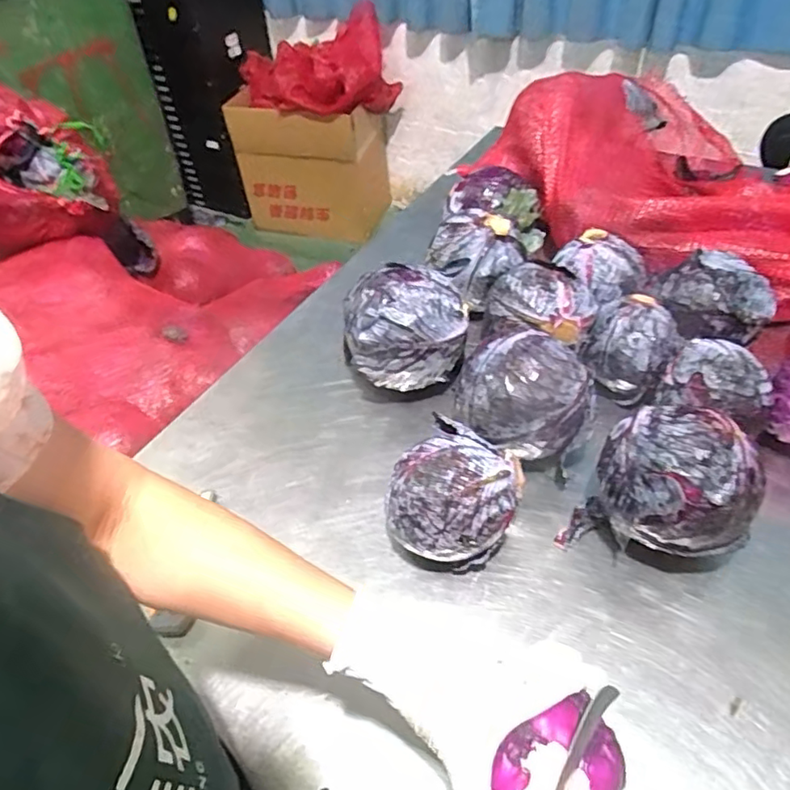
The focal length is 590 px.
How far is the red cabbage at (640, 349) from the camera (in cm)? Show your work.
Endpoints: (659, 303), (603, 393)
True span ≈ 12.8 cm
Span in pixels = √((659 - 603)² + (393 - 303)²) = 106 px
Distance = focal length · true span / span in pixels = 590 · 12.8 / 106 = 71.2 cm
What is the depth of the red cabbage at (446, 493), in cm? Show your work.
Endpoints: (486, 440), (413, 557)
True span ≈ 13.2 cm
Span in pixels = √((486 - 413)² + (557 - 440)²) = 138 px
Distance = focal length · true span / span in pixels = 590 · 13.2 / 138 = 56.4 cm
